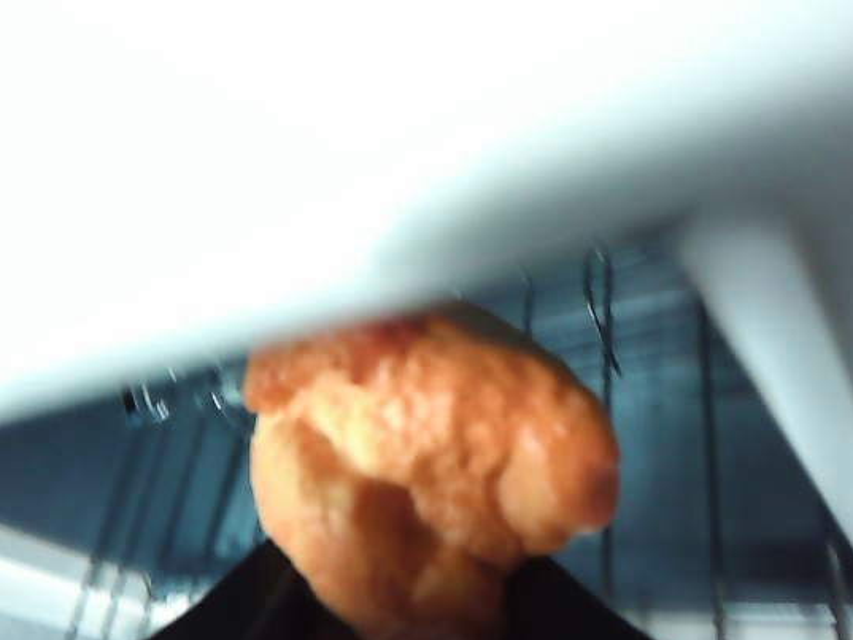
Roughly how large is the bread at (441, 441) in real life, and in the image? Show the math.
Physical span ≈ 3.9 cm
Endpoints: (306, 577), (535, 348)
Span in pixels = √((535 - 306)² + (577 - 348)²) = 324 px
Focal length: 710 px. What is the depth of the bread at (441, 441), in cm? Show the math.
Distance = focal length × physical span / span in pixels = 710 × 3.9 / 324 = 8.5 cm
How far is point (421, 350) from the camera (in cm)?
8.5
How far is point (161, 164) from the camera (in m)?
0.07
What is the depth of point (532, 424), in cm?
8.4
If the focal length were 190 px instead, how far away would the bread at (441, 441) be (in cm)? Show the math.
Distance = focal length × physical span / span in pixels = 190 × 3.9 / 324 = 2.3 cm
